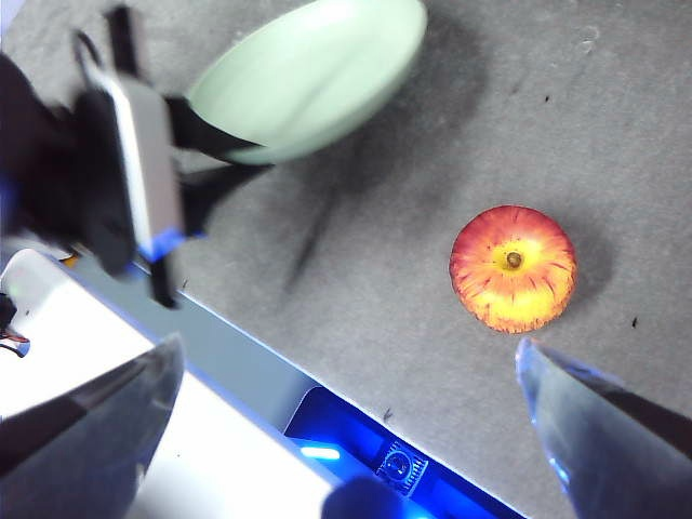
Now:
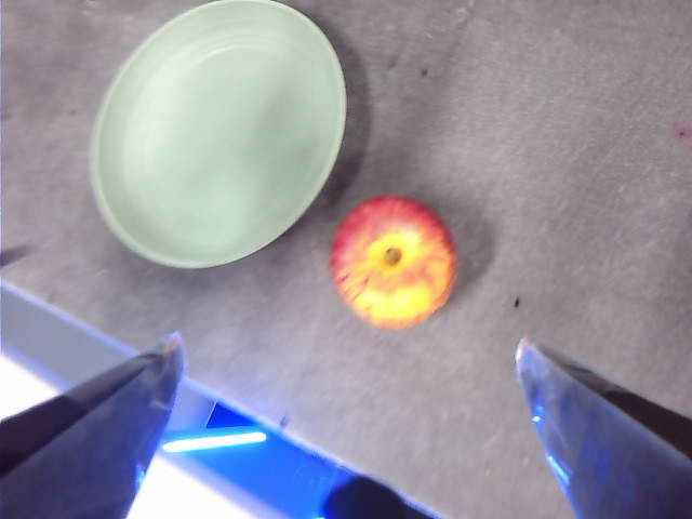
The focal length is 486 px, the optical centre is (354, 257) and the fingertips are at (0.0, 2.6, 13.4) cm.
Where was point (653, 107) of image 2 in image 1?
out of view
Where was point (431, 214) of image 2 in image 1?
[555, 225]
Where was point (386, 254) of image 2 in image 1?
[508, 258]
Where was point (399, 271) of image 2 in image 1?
[520, 275]
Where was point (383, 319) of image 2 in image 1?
[500, 319]
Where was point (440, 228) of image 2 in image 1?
[563, 238]
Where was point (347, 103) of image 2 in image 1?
[467, 125]
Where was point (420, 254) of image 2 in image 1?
[542, 261]
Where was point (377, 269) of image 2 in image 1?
[498, 271]
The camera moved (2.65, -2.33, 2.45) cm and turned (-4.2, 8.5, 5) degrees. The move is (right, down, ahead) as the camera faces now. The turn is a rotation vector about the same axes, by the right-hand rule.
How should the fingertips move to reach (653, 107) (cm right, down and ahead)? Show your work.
Match in image 1: out of view, so can't triangulate
Depth ≈ 28.7 cm
Right of the camera ≈ 17.5 cm
Down from the camera ≈ -8.8 cm
From the fingertips = (right, down, depth) - fingertips = (17.5, -8.8, 28.7) - (0.0, 2.6, 13.4) = (17.5, -11.4, 15.3) cm
Between the fingers? no
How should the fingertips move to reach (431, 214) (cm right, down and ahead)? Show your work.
Match in image 1: (555, 225)
Lens distortion: small
With the camera's turn undone = (555, 225) rotated by (4.2, -8.5, -5) degrees = (471, 178)
Parallax in x = 471 - 431 = 40 px
Pixels from centre = 471 - 354 = 117 px
Depth = (focal length * move right - pixels from centre * move ahead) / parallax = (486 * 2.65 - 117 * 2.45) / 40 = (1287.9 - 286.65) / 40 = 1001.25 / 40 = 25.0 cm
Right of the camera = (x - centre x) * depth / focal length = (431 - 354) * 25.0 / 486 = 4.0 cm
Down from the camera = (y - centre y) * depth / focal length = (214 - 257) * 25.0 / 486 = -2.2 cm
From the fingertips = (right, down, depth) - fingertips = (4.0, -2.2, 25.0) - (0.0, 2.6, 13.4) = (4.0, -4.8, 11.6) cm
Between the fingers? no
